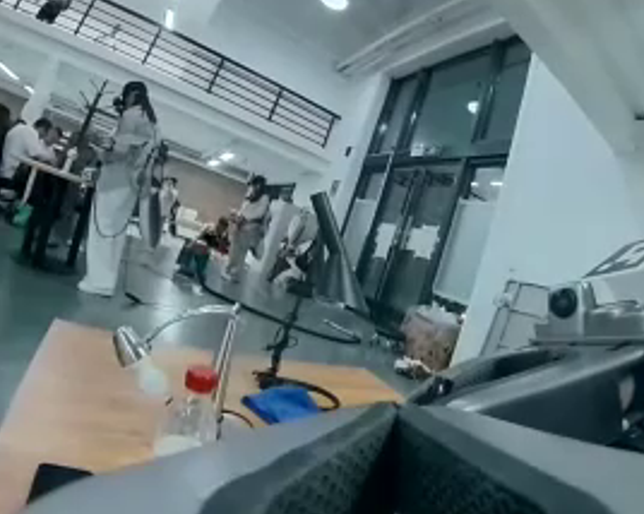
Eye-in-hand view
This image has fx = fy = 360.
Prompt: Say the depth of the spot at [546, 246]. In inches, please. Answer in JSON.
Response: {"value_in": 108.6}

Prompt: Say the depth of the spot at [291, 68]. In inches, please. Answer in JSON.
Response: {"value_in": 216.2}

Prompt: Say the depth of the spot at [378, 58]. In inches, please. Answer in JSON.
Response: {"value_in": 218.6}

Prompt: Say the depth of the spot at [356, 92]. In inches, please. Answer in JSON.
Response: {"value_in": 233.3}

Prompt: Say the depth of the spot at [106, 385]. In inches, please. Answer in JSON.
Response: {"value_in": 27.2}

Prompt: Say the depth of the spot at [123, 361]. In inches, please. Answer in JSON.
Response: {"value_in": 23.3}

